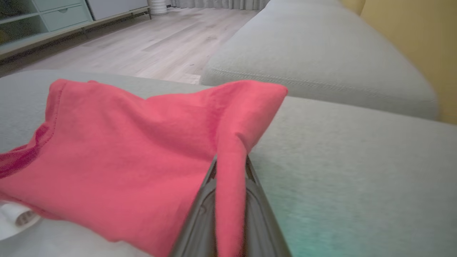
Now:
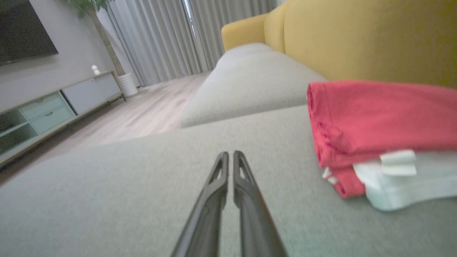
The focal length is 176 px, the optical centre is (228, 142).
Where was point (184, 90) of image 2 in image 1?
[217, 25]
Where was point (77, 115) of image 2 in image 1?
[94, 21]
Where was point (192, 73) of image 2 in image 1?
[232, 7]
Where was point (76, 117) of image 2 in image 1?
[93, 23]
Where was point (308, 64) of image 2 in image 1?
[395, 44]
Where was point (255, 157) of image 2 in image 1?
[342, 236]
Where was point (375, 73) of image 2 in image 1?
out of view
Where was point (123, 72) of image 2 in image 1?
out of view
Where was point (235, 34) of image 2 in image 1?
out of view
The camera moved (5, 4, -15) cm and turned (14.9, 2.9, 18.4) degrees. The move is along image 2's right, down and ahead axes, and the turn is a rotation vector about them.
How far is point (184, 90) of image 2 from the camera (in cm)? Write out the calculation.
In image 1: (217, 25)
Lens distortion: small
Without the rotation = (217, 25) rotated by (-14.9, -2.9, -18.4) degrees = (184, 90)
Disparity in x = 184 - 184 = 0 px, too small to triangulate
Depth ≈ 248.9 cm
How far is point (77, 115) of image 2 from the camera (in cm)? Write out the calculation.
In image 1: (94, 21)
Lens distortion: too large to triangulate
Depth ≈ 200.4 cm
